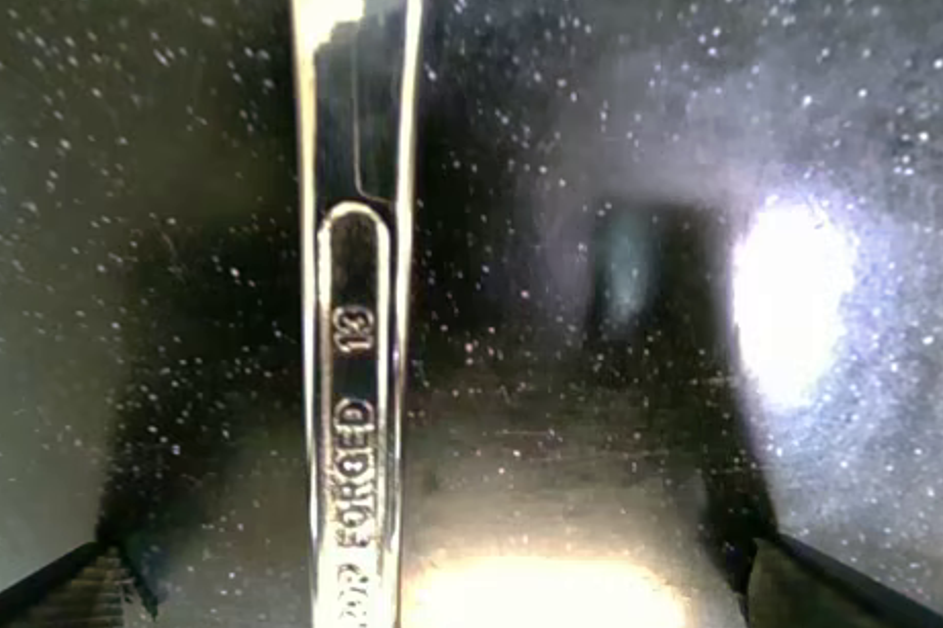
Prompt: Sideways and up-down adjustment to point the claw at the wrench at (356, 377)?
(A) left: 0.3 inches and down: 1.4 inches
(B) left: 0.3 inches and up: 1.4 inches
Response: (B)

